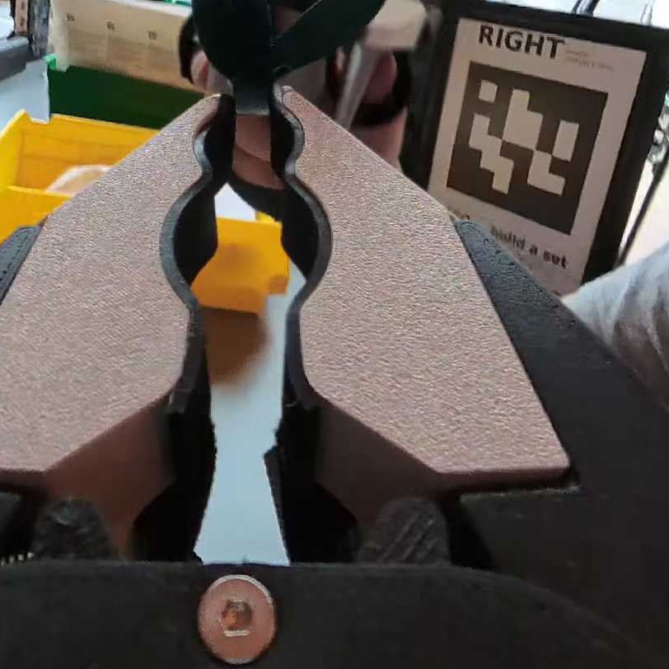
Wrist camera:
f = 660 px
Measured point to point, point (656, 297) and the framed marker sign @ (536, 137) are thirty-two centimetres apart.
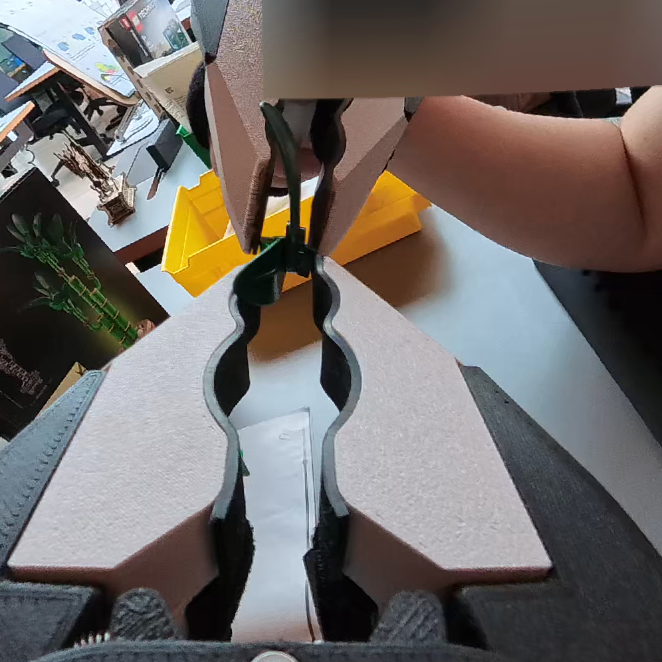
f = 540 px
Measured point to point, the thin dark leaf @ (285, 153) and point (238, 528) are ten centimetres apart.
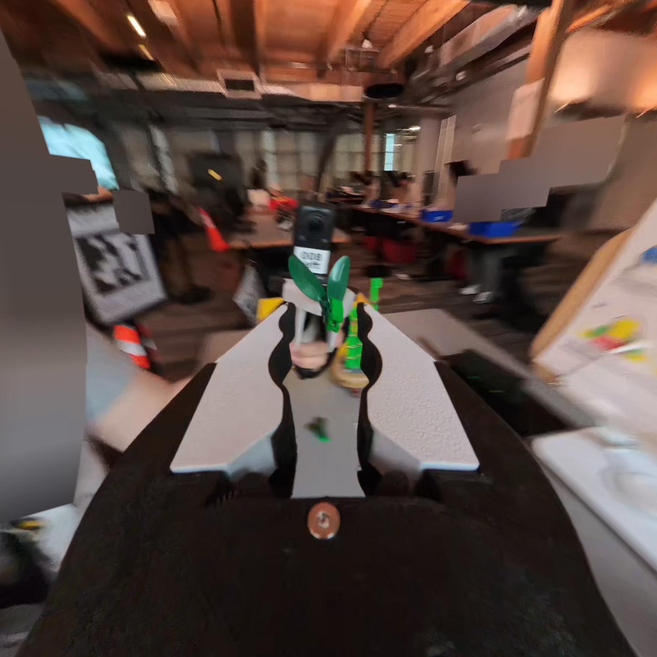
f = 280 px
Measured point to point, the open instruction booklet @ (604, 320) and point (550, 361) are eight centimetres apart.
